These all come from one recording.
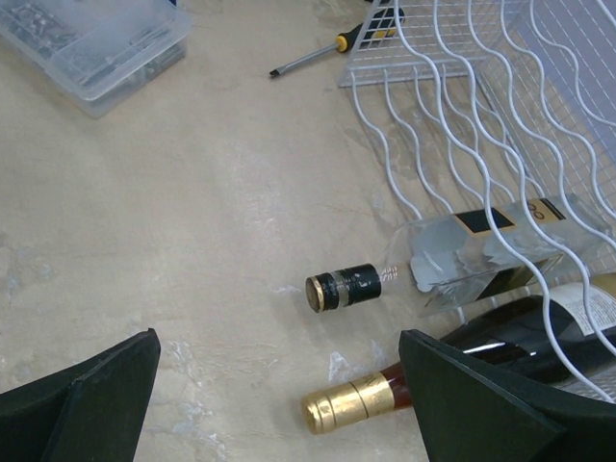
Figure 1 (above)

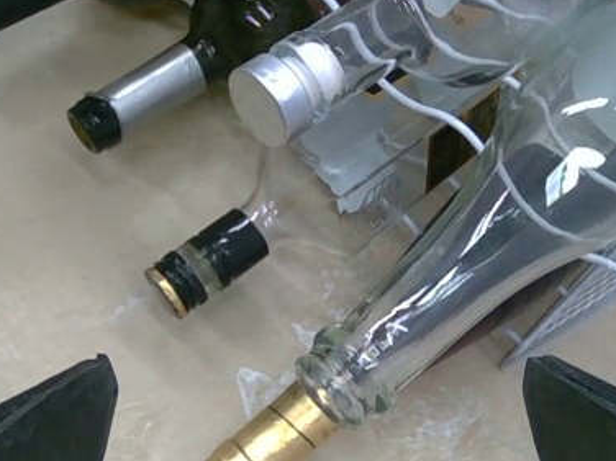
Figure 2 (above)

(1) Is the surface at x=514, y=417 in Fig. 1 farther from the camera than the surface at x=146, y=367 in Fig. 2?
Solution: no
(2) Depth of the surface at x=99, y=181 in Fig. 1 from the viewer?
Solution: about 0.358 metres
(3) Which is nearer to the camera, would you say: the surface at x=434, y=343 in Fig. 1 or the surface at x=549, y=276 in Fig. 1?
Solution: the surface at x=434, y=343 in Fig. 1
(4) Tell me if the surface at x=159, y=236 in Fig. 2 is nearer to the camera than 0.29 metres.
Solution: no
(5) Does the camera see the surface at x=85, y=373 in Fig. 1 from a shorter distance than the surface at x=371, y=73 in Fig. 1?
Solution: yes
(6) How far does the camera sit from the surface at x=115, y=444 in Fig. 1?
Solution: about 0.103 metres
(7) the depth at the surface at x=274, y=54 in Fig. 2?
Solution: about 0.258 metres
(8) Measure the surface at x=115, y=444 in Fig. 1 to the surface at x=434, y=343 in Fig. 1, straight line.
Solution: about 0.091 metres
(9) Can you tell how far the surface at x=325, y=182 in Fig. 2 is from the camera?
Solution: about 0.379 metres
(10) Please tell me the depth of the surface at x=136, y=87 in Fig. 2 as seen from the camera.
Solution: about 0.359 metres
